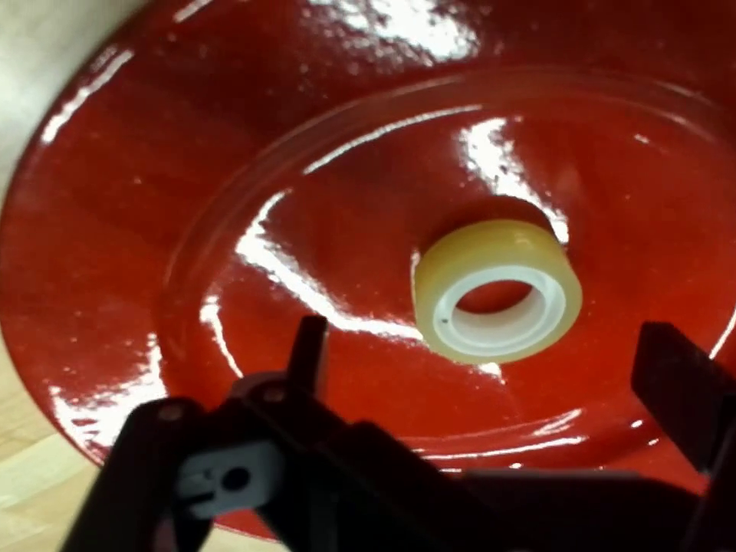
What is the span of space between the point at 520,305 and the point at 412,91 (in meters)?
0.076

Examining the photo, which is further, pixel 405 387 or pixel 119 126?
pixel 405 387

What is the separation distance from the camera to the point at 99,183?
0.135m

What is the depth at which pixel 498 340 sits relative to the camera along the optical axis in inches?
6.73

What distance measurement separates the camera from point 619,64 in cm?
12.1

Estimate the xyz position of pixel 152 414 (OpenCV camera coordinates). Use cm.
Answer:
(-3.9, 2.5, 10.4)

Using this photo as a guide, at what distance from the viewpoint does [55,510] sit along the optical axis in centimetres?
29.1

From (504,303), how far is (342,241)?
2.15 inches

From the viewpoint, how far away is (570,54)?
11.9 centimetres

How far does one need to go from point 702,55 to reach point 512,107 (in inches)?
1.57

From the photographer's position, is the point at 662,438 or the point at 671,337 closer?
the point at 671,337

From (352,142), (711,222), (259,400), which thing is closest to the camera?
(259,400)

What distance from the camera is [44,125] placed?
12.6 centimetres

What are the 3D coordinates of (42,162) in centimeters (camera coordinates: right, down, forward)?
(-7.4, -2.6, 13.0)

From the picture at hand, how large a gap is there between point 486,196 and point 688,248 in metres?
0.065

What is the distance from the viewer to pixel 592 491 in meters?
0.090

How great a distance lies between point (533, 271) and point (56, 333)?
136mm

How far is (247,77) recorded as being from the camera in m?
0.121

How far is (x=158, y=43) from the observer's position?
115 mm

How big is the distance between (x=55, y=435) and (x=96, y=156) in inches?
6.20

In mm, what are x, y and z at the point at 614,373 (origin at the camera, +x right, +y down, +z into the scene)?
(89, 35, 202)

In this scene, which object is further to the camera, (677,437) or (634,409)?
(634,409)

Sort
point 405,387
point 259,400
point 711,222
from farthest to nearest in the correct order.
1. point 405,387
2. point 711,222
3. point 259,400
